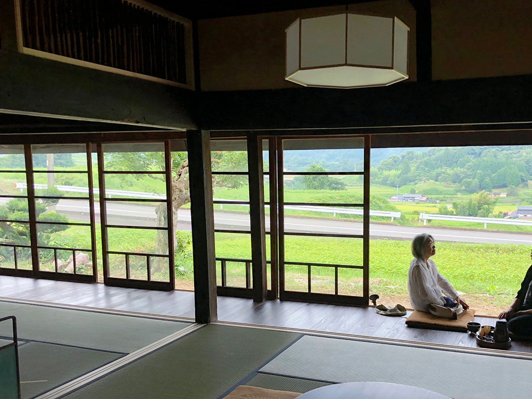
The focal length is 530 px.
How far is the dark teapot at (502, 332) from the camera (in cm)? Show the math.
Opposite edges: (501, 319), (501, 343)
True span ~ 22.3 cm
Span in the image = 343 - 319 = 24 px
Depth = focal length * true span / span in the image = 530 * 22.3 / 24 = 492.5 cm
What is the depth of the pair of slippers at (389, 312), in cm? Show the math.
Opposite edges: (375, 310), (406, 310)
True span ~ 35.5 cm
Span in the image = 406 - 375 = 31 px
Depth = focal length * true span / span in the image = 530 * 35.5 / 31 = 606.9 cm
